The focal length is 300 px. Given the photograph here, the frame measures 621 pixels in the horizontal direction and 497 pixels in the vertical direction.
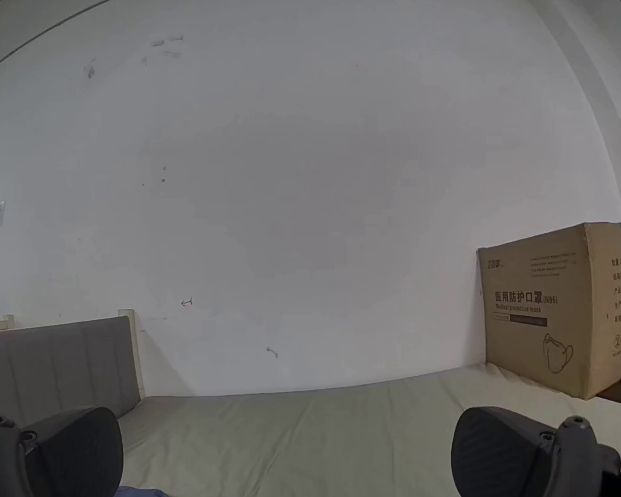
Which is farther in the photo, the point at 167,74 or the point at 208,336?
the point at 167,74

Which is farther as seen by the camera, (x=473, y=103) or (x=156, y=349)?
(x=473, y=103)

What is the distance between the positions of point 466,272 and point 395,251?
1.133 ft

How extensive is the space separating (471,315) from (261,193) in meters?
1.035

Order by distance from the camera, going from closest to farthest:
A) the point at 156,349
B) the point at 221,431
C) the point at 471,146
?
1. the point at 221,431
2. the point at 156,349
3. the point at 471,146

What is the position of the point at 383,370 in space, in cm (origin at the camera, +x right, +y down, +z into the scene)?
(30.0, 48.2, 110.5)

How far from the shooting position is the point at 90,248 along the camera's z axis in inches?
44.38

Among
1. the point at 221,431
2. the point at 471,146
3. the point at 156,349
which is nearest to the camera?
the point at 221,431

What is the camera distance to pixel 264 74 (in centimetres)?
127.2

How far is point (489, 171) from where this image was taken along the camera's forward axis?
124.0 centimetres

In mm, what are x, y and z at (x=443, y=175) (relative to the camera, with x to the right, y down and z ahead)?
(592, -328, 1228)

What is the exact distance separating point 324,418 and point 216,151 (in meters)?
1.116

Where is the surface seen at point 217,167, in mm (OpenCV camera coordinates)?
(-390, -351, 1198)

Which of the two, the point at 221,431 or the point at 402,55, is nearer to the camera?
the point at 221,431

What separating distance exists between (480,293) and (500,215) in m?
0.383

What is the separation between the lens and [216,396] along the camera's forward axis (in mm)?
1040

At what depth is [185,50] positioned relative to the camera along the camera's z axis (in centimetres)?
129.3

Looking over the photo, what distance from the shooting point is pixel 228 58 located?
50.58 inches

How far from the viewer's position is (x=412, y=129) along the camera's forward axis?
4.107ft

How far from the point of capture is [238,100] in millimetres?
1248

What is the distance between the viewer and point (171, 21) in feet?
4.370

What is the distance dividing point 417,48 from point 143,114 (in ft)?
4.784

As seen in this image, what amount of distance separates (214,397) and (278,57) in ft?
5.194
